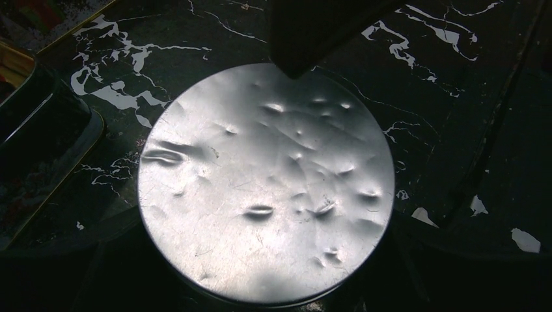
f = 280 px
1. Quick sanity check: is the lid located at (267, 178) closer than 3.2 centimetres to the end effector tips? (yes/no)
No.
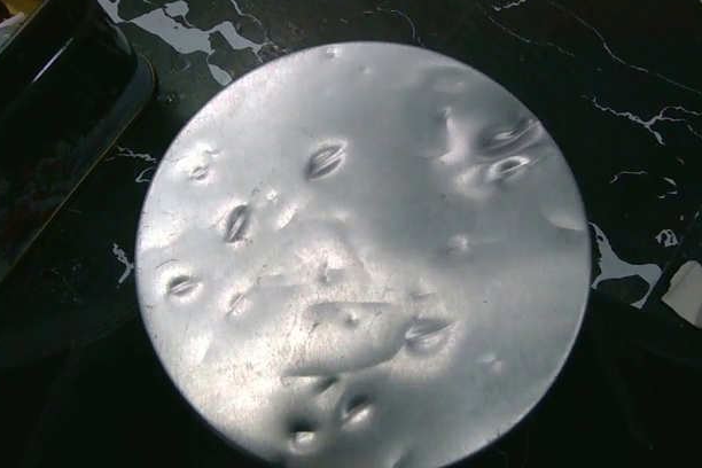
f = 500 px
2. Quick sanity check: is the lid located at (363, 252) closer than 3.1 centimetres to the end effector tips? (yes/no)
No.
